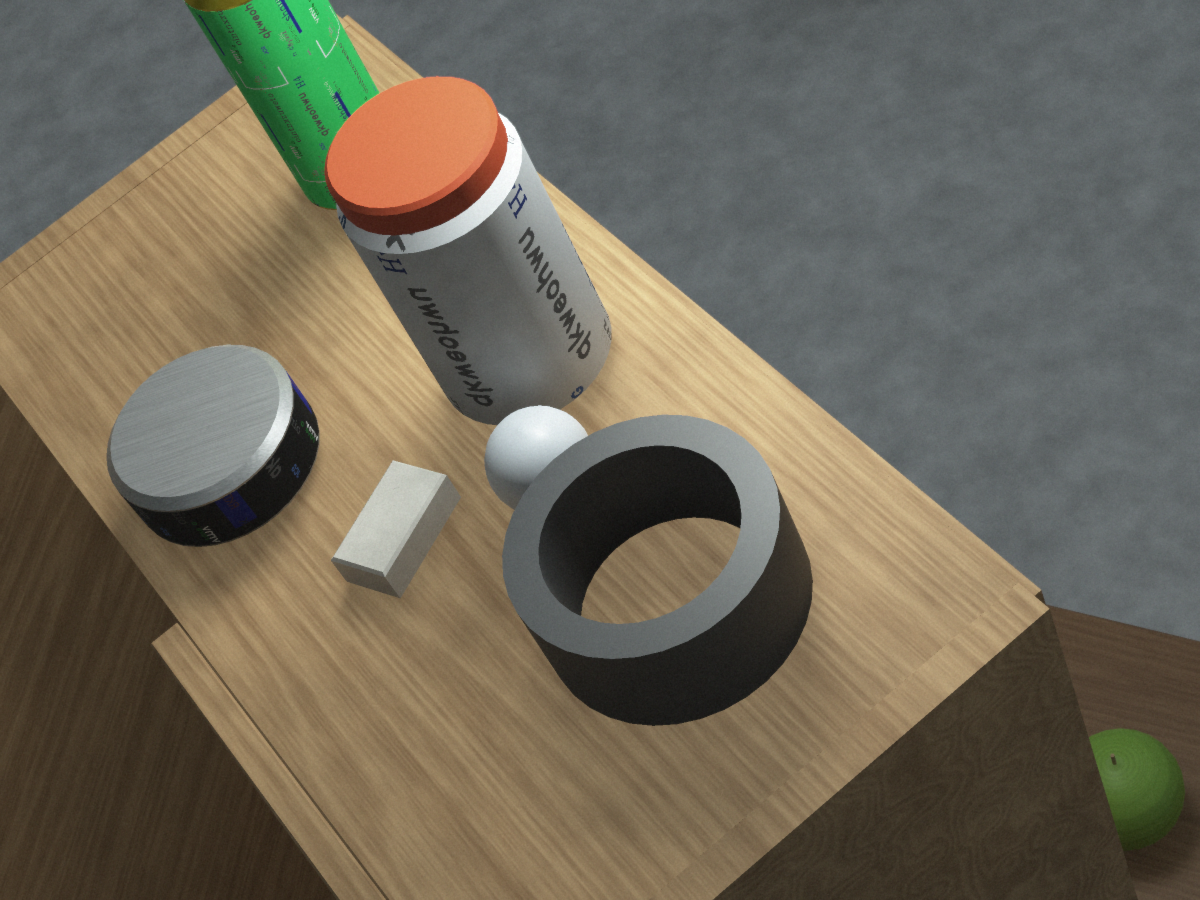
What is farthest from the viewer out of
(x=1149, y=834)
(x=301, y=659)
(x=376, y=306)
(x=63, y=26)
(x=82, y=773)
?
(x=63, y=26)

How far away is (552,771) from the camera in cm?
79.1

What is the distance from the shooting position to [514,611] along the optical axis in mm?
838

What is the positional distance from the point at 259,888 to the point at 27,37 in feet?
9.50

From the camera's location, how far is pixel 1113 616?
2.52 metres

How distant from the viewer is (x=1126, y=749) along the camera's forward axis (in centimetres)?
134.3

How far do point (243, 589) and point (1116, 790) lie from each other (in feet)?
2.15

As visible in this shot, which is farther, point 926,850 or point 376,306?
point 376,306

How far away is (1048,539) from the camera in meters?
2.61

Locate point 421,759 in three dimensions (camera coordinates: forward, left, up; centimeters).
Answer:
(81.2, 6.6, -11.5)

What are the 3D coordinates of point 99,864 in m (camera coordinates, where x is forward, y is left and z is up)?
(1.146, 0.262, -0.217)

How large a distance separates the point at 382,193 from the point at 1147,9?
8.124 ft

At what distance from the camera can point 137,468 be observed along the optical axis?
899 millimetres

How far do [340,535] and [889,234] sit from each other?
7.113ft

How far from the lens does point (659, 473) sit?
0.82m

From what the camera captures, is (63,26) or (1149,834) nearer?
(1149,834)

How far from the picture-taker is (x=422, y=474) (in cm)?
86.9
